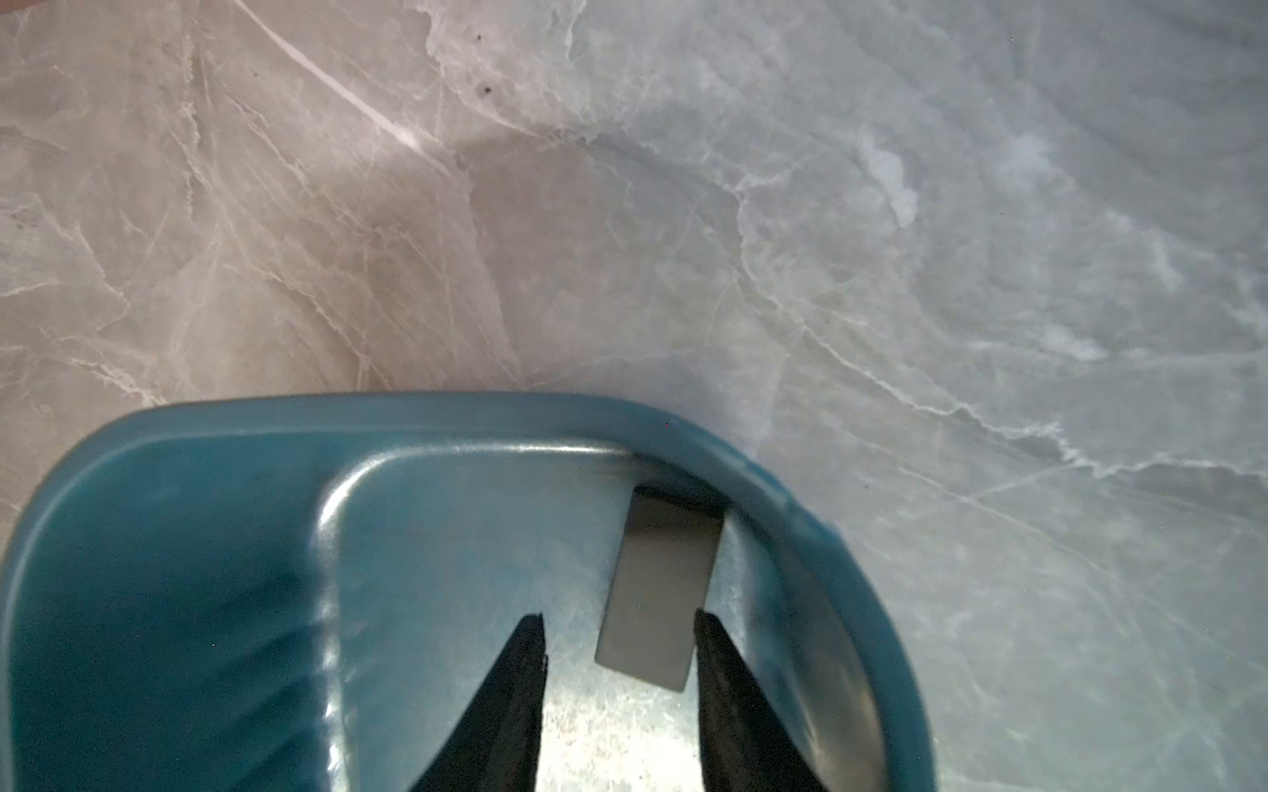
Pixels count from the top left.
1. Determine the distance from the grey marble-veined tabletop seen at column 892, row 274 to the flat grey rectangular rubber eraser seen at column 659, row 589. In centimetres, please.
Approximately 9.7 cm.
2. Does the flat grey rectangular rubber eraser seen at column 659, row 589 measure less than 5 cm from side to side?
Yes.
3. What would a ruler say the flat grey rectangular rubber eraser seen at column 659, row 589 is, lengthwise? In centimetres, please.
Approximately 4.5 cm.
